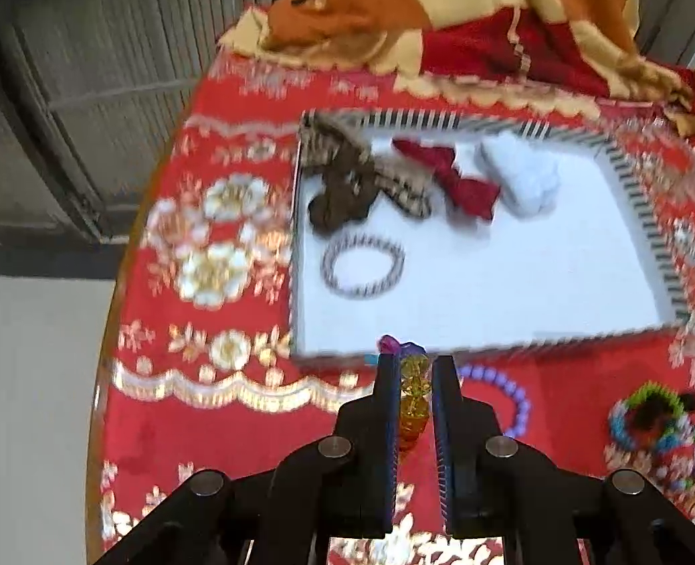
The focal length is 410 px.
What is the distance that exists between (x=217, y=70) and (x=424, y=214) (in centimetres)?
31.8

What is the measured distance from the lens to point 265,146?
1.279 ft

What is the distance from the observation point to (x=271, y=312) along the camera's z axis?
1.010 ft

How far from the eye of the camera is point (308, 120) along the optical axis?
0.35 metres

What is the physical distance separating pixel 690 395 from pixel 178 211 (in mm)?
470

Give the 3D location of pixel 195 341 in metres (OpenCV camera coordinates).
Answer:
(-0.115, 0.044, 0.295)

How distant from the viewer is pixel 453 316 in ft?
1.00

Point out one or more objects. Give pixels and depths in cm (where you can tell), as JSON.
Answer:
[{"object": "amber beaded bracelet", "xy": [412, 403]}, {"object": "striped tray", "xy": [651, 229], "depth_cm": 31.6}, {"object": "silver bracelet", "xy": [363, 272]}, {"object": "purple bead bracelet", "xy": [512, 395]}]

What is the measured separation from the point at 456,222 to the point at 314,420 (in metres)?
0.20

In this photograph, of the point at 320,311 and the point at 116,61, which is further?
the point at 116,61

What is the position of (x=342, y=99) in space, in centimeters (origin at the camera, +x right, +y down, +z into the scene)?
(-1.1, -20.2, 42.7)

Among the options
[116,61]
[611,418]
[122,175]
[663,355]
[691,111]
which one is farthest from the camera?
[122,175]

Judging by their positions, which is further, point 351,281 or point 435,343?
point 351,281

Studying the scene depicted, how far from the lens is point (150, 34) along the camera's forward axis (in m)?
0.68

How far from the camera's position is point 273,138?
39.6 centimetres

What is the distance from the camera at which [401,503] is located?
0.24m

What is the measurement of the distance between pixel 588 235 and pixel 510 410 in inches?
7.57

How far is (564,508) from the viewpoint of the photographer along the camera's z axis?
0.06 meters
